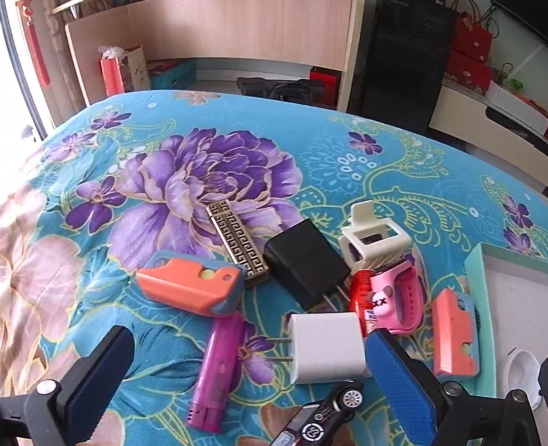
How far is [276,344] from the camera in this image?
6.60 inches

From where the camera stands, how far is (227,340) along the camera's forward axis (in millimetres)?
158

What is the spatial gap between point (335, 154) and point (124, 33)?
1554mm

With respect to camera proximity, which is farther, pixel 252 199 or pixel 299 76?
pixel 299 76

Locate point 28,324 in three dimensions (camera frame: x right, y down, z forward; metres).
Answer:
(-0.195, 0.077, 0.146)

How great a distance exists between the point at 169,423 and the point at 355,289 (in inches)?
5.92

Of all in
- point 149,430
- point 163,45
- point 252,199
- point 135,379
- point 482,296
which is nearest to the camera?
point 149,430

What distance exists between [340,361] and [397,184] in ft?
0.687

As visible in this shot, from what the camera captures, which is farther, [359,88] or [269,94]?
[359,88]

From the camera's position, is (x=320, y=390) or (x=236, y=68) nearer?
(x=320, y=390)

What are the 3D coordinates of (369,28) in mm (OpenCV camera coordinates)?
(463, -913, 1014)

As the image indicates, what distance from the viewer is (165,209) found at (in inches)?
9.36

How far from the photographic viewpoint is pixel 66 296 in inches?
6.63

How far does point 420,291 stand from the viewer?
0.190 metres

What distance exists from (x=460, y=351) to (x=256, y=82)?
4.155ft

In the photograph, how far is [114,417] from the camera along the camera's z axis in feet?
0.388

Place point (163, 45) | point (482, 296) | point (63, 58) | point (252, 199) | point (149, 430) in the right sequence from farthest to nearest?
point (163, 45), point (63, 58), point (252, 199), point (482, 296), point (149, 430)

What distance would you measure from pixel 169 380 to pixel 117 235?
0.445ft

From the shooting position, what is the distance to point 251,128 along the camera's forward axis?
335 mm

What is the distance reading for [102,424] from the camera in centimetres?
11.3

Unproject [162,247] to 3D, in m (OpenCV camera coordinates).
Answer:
(-0.089, 0.019, 0.211)

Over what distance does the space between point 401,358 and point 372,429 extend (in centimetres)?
9.3

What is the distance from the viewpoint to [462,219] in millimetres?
259
